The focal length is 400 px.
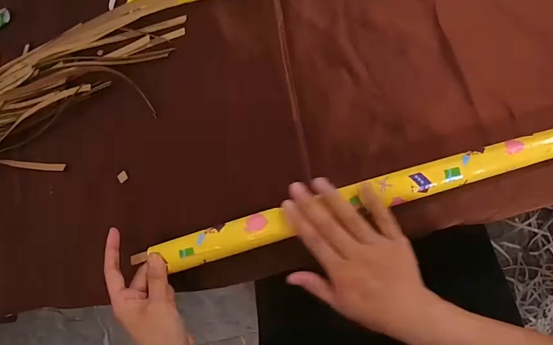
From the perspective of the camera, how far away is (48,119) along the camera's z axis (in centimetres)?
45.3

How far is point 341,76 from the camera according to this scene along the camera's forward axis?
0.410m

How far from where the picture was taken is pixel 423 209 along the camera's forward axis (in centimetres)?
35.9

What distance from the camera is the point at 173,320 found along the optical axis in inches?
13.09

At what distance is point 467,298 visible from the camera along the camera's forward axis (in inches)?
19.72

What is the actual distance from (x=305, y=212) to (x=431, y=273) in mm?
276

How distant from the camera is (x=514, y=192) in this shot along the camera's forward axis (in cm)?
35.8

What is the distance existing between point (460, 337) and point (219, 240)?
0.236m

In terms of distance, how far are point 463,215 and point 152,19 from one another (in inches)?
17.31

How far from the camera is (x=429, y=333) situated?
303 mm

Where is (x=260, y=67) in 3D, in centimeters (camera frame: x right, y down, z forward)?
(-2.0, -11.7, 42.8)

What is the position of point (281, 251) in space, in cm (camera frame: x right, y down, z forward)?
(0.5, 8.6, 42.7)

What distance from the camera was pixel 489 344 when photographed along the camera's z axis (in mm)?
280

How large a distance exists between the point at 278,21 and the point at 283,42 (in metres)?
0.032

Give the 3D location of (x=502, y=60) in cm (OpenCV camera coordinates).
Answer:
(25.2, -13.7, 38.7)

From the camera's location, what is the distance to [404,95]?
1.295 ft
